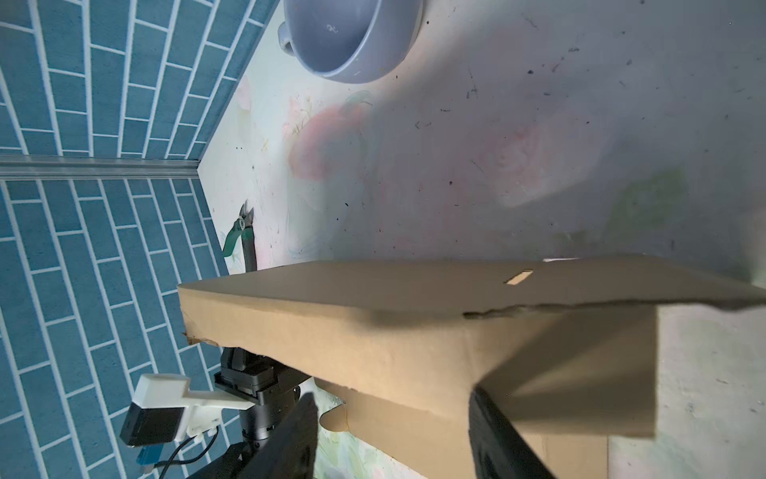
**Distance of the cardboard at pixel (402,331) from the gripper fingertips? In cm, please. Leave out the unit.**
2.3

